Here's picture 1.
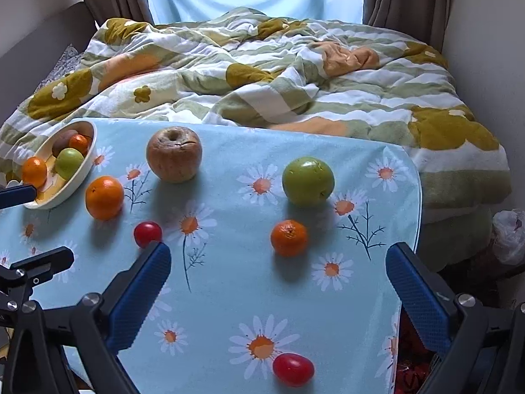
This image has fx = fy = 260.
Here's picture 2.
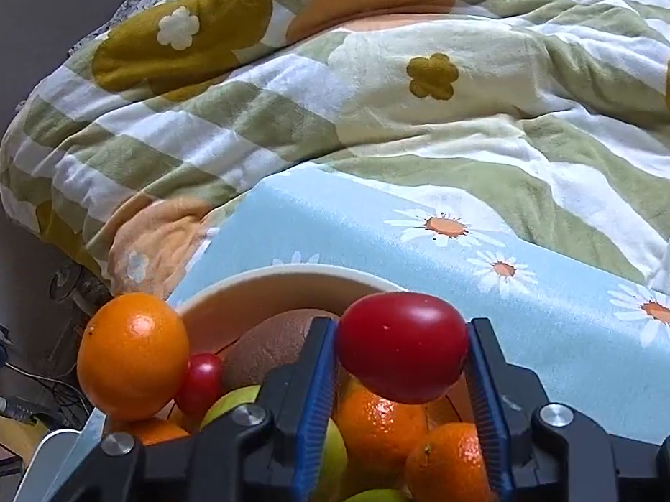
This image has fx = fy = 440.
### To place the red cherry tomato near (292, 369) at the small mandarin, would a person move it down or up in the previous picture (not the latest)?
Up

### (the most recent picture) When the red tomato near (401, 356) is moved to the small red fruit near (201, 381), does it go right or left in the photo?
Left

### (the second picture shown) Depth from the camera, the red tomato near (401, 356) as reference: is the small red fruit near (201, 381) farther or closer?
Farther

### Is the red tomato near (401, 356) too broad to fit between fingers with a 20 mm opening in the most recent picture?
Yes

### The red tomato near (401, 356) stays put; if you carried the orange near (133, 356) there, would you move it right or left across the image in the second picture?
Right

